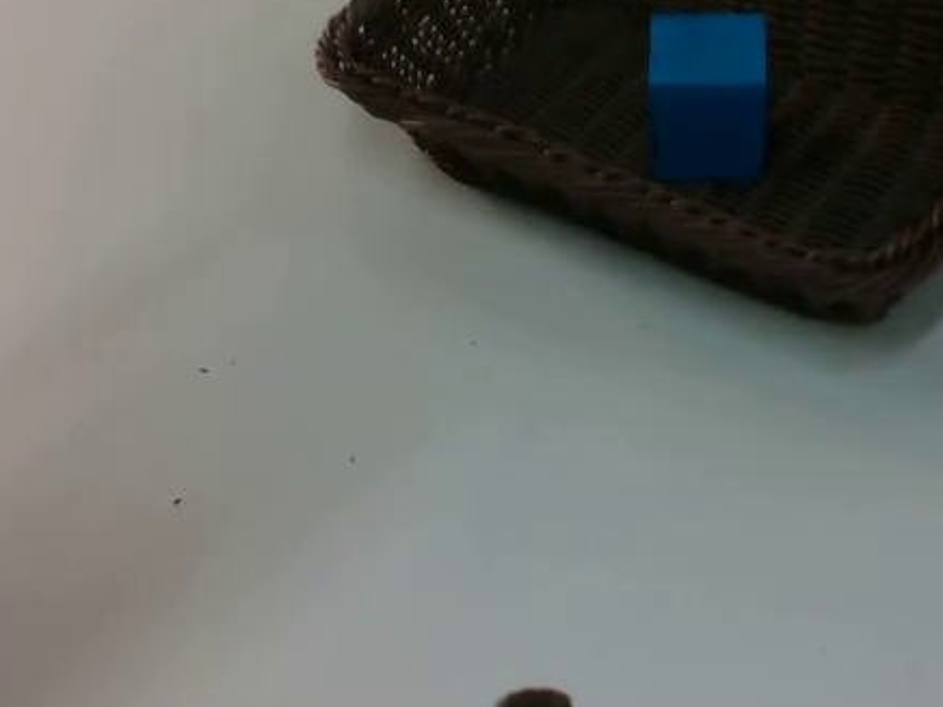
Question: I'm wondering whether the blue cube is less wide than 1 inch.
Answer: no

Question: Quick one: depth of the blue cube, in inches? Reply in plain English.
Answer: Estimated at 21.2 inches.

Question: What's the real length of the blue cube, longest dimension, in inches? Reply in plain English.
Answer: It measures roughly 2.7 inches.

